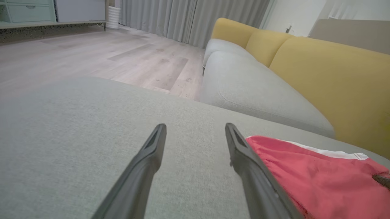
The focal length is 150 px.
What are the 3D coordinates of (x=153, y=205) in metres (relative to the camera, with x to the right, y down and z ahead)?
(-0.047, 0.101, 0.165)

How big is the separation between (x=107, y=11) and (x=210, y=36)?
79.63 inches

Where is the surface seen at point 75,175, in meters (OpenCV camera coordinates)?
(-0.142, 0.071, 0.171)

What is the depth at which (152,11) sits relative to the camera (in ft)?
10.38

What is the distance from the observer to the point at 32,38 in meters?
1.44

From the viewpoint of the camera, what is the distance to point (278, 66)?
1.33m

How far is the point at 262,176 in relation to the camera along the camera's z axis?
67 mm

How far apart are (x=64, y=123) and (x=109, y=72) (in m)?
1.19

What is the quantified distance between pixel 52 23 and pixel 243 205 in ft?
7.83

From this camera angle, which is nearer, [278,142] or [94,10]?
[278,142]

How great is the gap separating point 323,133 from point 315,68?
51.9 centimetres

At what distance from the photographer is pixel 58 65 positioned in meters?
1.14

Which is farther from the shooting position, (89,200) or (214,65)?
(214,65)

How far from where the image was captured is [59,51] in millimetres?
1343

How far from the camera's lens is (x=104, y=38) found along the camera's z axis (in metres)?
2.06

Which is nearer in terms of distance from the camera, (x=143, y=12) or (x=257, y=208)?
(x=257, y=208)

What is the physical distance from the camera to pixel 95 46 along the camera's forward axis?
5.646ft

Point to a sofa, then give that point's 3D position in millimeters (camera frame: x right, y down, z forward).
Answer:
[305, 70], at (742, -311, 980)
